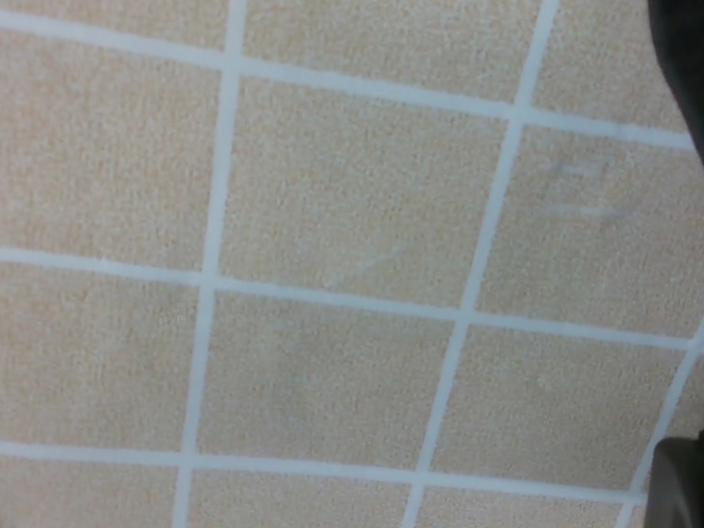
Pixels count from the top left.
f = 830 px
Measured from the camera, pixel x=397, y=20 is 0.138 m away.
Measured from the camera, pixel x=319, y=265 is 0.156 m away.
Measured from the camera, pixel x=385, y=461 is 0.176 m away.
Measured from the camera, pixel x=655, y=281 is 0.160 m away.
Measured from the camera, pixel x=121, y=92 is 0.141 m away.
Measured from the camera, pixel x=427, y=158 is 0.148 m away.
